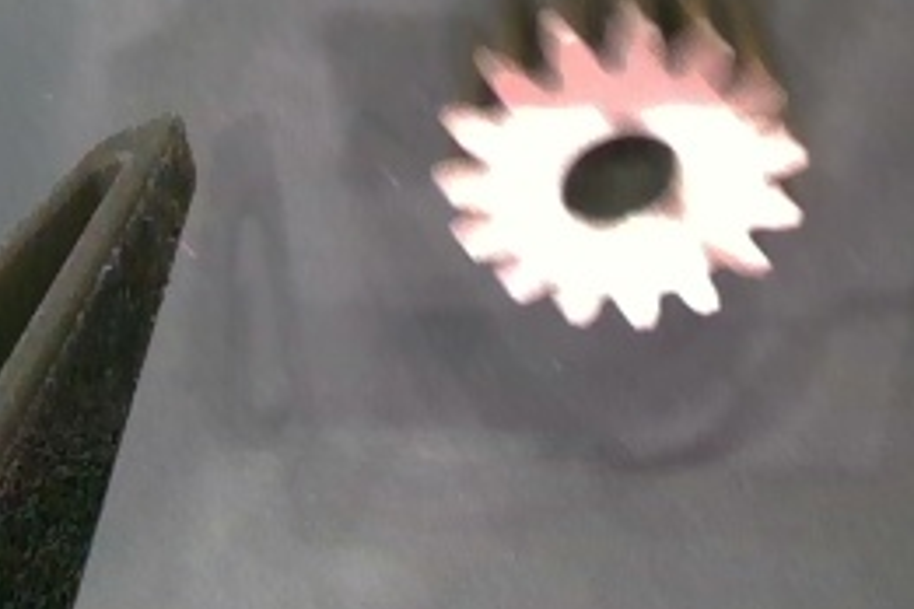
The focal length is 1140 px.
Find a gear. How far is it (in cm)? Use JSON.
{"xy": [635, 152], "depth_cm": 13.3}
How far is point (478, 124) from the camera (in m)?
0.127
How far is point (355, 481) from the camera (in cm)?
19.5
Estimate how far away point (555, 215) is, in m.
0.134
